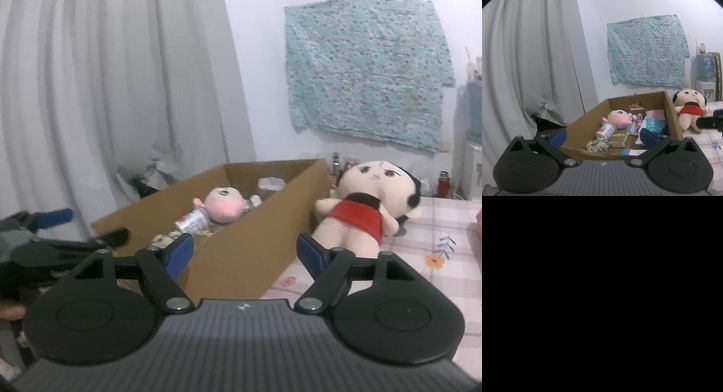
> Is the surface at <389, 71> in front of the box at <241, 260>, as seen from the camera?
nope
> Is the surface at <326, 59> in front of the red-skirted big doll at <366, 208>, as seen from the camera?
nope
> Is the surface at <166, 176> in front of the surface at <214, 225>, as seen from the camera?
nope
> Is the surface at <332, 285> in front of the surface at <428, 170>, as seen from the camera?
yep
